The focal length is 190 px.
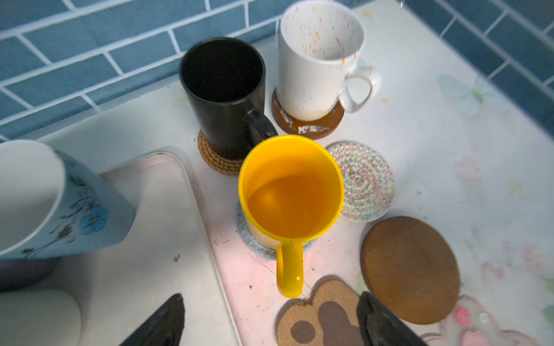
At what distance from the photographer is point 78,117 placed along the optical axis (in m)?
0.302

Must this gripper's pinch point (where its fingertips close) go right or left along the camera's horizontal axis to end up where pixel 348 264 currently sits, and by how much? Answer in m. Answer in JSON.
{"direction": "right", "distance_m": 0.095}

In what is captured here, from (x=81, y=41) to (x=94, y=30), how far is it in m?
0.022

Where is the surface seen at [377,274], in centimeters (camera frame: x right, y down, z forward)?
(12.2, 9.1, 22.0)

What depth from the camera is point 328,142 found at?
0.285 metres

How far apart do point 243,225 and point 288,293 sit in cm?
10.6

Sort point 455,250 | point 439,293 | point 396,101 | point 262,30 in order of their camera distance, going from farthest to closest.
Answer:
point 262,30 → point 396,101 → point 455,250 → point 439,293

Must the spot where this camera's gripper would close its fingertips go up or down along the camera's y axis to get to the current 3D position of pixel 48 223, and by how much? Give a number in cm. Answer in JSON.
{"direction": "up", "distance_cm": 2.9}

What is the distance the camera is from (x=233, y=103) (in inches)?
6.80

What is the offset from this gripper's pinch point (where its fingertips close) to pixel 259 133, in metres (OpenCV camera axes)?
(-0.009, -0.101, 0.095)

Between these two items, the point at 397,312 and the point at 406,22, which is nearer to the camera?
the point at 397,312

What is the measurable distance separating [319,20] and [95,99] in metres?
0.348

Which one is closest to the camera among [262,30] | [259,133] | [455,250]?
[259,133]

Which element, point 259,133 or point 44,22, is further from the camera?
point 44,22

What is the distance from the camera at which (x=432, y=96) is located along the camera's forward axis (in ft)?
1.052

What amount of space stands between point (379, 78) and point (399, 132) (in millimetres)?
132

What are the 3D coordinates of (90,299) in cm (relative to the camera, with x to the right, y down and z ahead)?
(-19.4, 11.1, 21.0)

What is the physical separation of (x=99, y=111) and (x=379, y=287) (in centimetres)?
45.9

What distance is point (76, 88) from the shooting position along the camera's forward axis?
0.284 m

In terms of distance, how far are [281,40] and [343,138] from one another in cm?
15.0

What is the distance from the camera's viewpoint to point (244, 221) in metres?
0.237

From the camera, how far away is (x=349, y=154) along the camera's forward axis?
27.2 cm

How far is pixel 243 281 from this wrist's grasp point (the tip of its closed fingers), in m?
0.140

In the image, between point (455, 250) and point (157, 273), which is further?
point (455, 250)

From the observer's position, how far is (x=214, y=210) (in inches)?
9.73

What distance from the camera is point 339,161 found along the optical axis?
0.879 feet

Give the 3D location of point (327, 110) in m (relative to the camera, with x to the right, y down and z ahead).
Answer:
(0.076, -0.097, 0.257)
